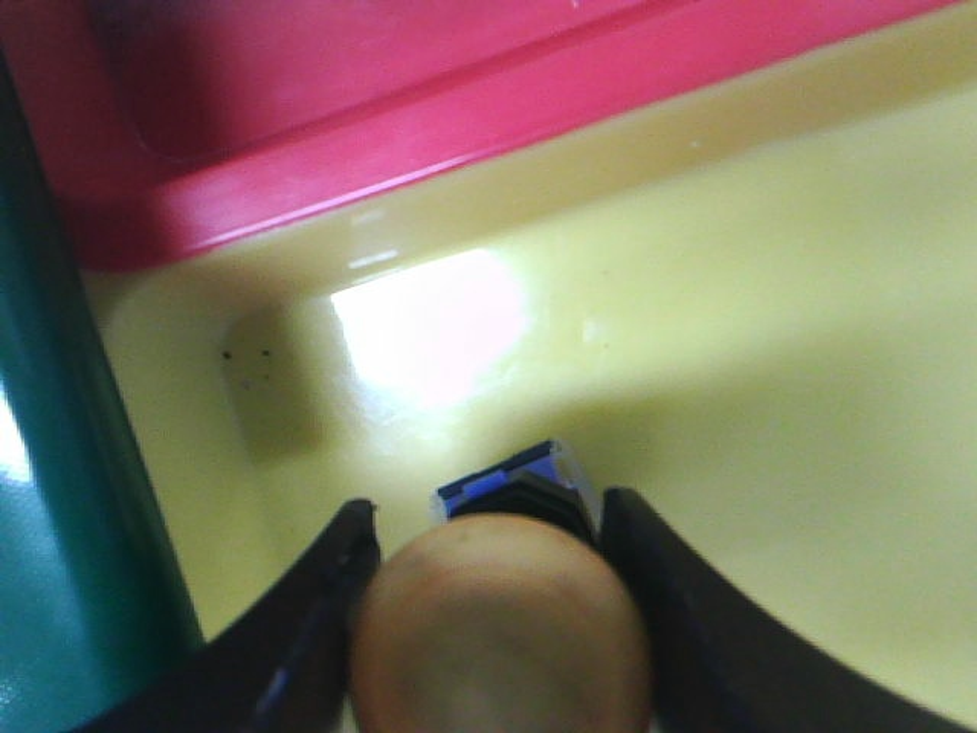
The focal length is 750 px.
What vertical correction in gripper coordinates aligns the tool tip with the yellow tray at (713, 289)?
2.6 cm up.
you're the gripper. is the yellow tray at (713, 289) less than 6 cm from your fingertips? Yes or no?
No.
